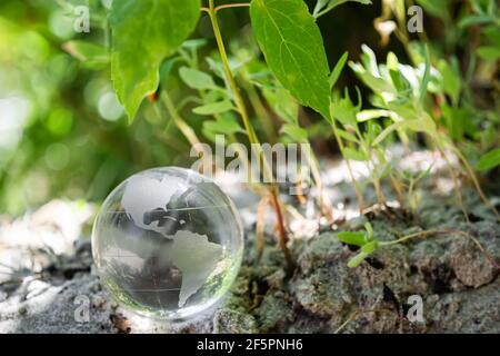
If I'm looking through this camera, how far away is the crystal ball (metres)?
around 0.362 metres

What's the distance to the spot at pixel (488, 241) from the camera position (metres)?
around 0.399 metres

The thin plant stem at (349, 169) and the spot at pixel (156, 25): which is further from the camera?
the thin plant stem at (349, 169)

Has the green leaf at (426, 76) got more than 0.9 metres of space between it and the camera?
nope

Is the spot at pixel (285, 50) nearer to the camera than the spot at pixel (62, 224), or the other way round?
the spot at pixel (285, 50)

